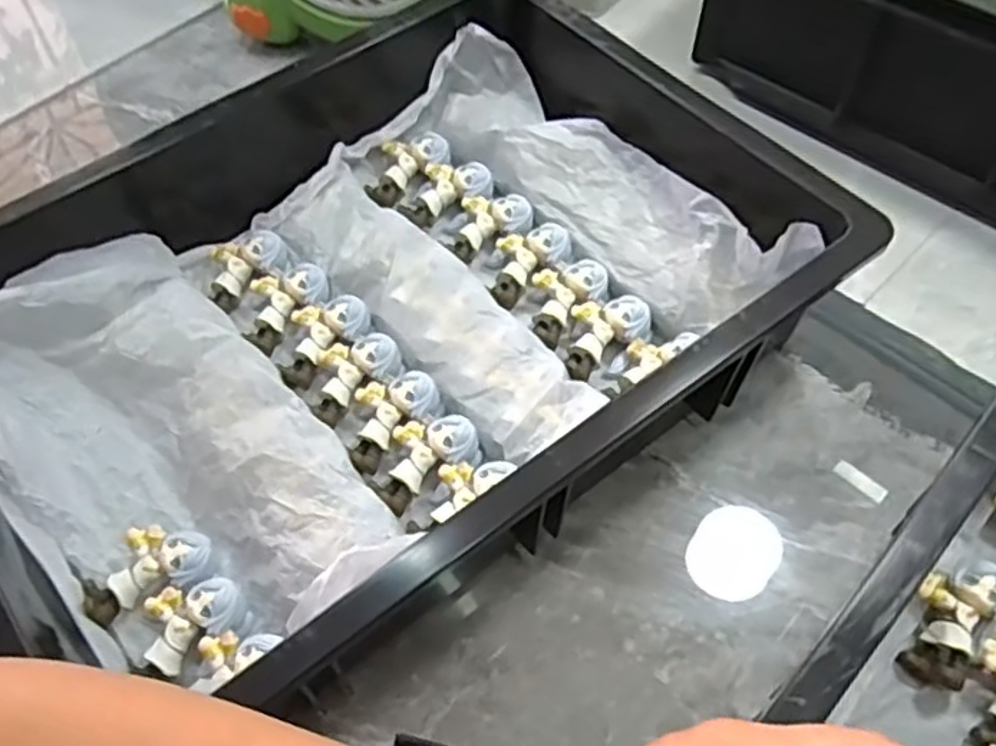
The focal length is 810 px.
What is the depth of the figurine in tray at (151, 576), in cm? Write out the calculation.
Edges: (82, 607), (209, 540)
Real size ≈ 7.1 cm
Apparent size = √((209 − 82)² + (607 − 540)²) = 144 px
Depth = focal length × real size / apparent size = 810 × 7.1 / 144 = 39.9 cm
